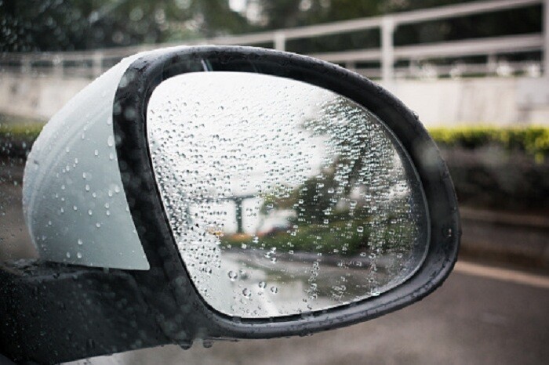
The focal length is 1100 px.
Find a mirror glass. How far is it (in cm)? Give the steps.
Pixel: (283, 194)
Edges: (149, 112), (412, 272)
Apparent span = √((412 − 149)² + (272 − 112)²) = 308 px
Real span ≈ 18.1 cm
Distance = focal length × real span / apparent span = 1100 × 18.1 / 308 = 64.6 cm
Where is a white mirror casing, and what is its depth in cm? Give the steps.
Pixel: (81, 185)
Edges: (81, 91), (82, 265)
Apparent span = √((82 − 81)² + (265 − 91)²) = 174 px
Real span ≈ 9.8 cm
Distance = focal length × real span / apparent span = 1100 × 9.8 / 174 = 62.0 cm
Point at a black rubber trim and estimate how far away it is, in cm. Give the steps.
Pixel: (158, 232)
Edges: (120, 164), (459, 234)
Apparent span = √((459 − 120)² + (234 − 164)²) = 346 px
Real span ≈ 19.6 cm
Distance = focal length × real span / apparent span = 1100 × 19.6 / 346 = 62.3 cm
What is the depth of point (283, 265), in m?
0.65
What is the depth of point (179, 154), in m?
0.62
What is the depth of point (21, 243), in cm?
72.7
